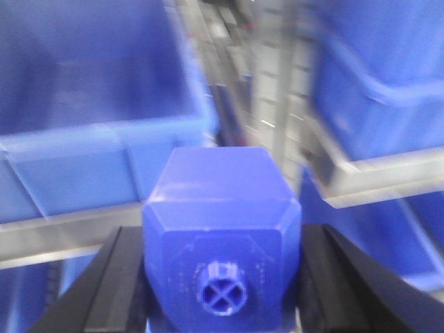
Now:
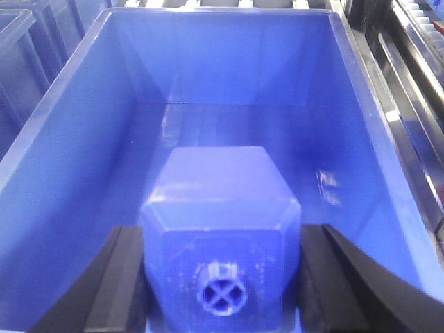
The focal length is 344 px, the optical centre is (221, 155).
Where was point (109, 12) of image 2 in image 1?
out of view
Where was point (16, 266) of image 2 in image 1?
out of view
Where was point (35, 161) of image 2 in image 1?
out of view
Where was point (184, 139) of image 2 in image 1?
[115, 98]
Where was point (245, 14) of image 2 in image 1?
out of view
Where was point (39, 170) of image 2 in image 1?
out of view
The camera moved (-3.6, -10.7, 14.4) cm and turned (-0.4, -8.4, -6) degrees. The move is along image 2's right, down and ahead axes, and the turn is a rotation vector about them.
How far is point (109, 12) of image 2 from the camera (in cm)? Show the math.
Same point in image 1: out of view, so can't triangulate
Depth by eye: about 50.9 cm
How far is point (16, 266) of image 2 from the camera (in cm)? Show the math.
Same point in image 1: out of view, so can't triangulate
Depth by eye: about 30.5 cm
